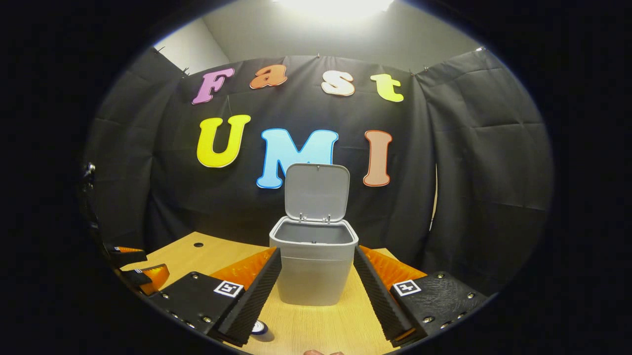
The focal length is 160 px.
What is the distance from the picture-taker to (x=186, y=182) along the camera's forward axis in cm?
64.1

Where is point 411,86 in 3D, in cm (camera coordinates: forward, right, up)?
(70.7, 61.8, 72.3)

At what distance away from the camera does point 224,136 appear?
0.650 m

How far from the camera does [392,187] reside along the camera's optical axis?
731 mm

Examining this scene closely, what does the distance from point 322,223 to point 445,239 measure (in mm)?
664

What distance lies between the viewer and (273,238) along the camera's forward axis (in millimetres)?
301

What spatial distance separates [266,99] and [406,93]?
824 millimetres

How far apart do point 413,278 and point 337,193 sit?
0.397 meters

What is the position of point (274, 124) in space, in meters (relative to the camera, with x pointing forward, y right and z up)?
(0.670, -0.205, 0.313)

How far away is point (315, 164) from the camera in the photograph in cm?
45.7

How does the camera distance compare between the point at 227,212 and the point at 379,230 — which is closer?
the point at 227,212

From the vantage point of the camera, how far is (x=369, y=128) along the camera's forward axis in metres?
0.695

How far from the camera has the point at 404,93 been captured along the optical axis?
0.705m

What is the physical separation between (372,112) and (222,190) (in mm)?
874

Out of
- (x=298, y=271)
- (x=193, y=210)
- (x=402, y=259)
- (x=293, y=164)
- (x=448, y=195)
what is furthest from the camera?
(x=402, y=259)

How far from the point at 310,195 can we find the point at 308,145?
0.304 meters

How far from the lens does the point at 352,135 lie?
0.690 meters

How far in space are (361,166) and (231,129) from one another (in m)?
0.667

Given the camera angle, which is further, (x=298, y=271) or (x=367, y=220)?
(x=367, y=220)

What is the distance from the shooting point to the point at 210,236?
2.309 feet

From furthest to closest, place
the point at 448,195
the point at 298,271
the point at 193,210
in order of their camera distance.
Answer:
the point at 193,210 > the point at 448,195 > the point at 298,271

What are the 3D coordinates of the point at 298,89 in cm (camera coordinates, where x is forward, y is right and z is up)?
(67.8, -10.1, 55.2)
